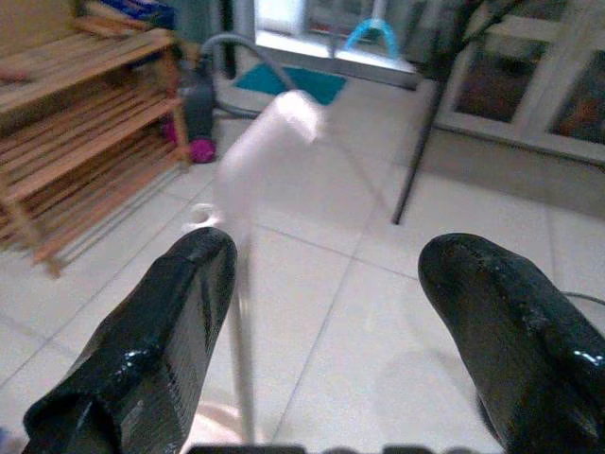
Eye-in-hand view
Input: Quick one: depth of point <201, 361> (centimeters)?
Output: about 7.9 centimetres
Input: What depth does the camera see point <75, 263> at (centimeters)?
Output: about 98.9 centimetres
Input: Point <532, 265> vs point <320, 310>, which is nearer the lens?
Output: point <532, 265>
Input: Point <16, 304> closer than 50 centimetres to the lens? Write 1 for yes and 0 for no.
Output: 0
